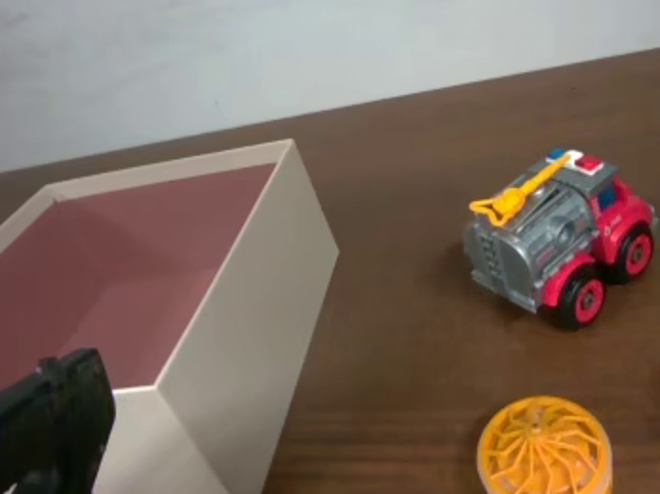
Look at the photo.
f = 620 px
**If you slide a sheet of paper down over the printed photo from its top edge, which of the yellow wheel or the truck gets hidden first?**
the truck

**Which way should the camera turn, left or right, for the yellow wheel to still be visible after whatever is at the centre of the current view has left the frame?**
right

**Suppose the picture is rotated 270 degrees clockwise. Is the yellow wheel then in the top or bottom half?**
top

**With y pointing up, when moving the mouse from the yellow wheel to the truck, is the vertical offset negative or positive?**
positive

